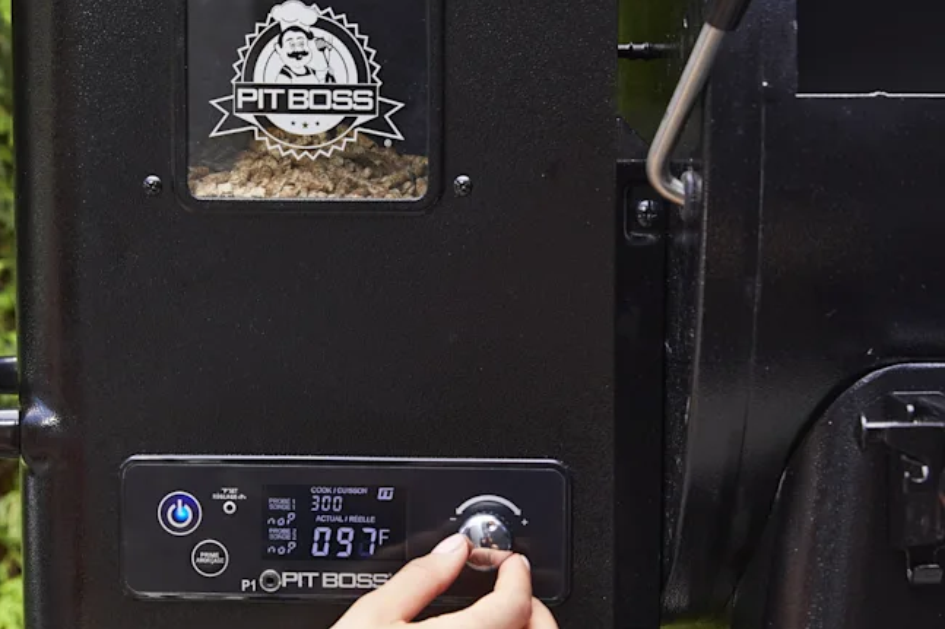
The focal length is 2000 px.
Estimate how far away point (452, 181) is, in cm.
108.6
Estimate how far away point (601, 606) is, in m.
1.122
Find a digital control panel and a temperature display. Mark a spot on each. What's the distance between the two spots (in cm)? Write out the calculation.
Digital control panel: at (332, 523), depth ≈ 111.0 cm
Temperature display: at (335, 523), depth ≈ 111.0 cm
Offset in the image plane ≈ 0.2 cm
Depth offset = 111.0 − 111.0 = 0.0 cm
Distance = √(offset in the image plane² + depth offset²) = √(0.2² + 0.0²) = 0.2 cm
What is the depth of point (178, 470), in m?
1.112
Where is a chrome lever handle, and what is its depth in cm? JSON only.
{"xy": [707, 43], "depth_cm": 97.9}
